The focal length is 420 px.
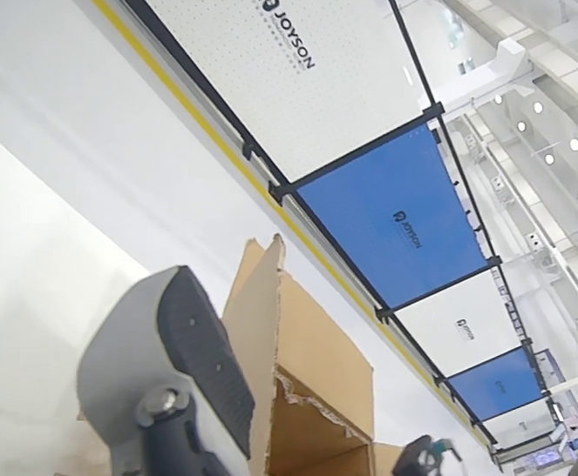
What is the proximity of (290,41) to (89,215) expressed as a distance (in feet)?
4.40

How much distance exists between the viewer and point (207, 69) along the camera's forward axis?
7.766 feet

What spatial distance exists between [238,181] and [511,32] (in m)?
7.84

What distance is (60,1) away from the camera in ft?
6.22

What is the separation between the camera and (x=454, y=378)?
4051mm

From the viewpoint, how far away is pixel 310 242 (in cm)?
294.1

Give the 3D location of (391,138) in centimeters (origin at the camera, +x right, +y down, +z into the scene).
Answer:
(60.9, -60.9, 252.4)

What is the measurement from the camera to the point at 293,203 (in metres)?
2.89

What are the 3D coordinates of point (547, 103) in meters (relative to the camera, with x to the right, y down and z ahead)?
(4.851, -2.658, 7.239)

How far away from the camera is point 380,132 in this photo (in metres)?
2.51

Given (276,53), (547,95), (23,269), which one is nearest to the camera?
(23,269)

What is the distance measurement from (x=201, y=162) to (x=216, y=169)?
109 millimetres

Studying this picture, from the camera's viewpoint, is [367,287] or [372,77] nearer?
[372,77]

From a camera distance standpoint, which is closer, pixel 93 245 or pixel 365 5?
pixel 93 245

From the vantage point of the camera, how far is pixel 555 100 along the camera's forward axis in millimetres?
6966

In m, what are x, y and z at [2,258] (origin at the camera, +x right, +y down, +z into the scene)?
(-0.266, 0.022, 0.463)

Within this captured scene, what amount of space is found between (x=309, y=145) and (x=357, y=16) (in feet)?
2.44

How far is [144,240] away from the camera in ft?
5.38

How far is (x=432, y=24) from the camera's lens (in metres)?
8.60

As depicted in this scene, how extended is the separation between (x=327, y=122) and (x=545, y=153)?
690.1cm

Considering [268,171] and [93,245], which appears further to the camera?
[268,171]

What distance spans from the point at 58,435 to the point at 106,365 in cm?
39.3

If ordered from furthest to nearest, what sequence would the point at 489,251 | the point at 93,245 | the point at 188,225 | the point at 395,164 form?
the point at 489,251 > the point at 395,164 > the point at 188,225 > the point at 93,245
